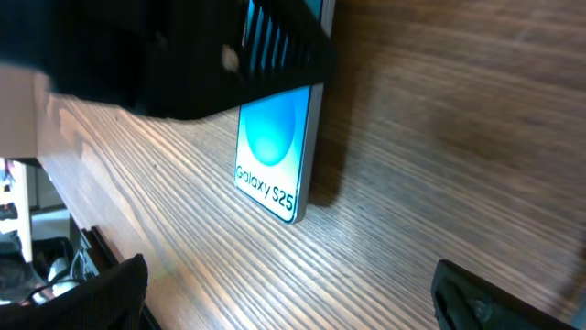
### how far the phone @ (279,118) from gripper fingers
Roughly 0.085 m.

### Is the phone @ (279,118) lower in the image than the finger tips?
No.

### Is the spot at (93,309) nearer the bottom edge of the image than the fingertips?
Yes.

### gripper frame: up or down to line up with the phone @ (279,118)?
Up.

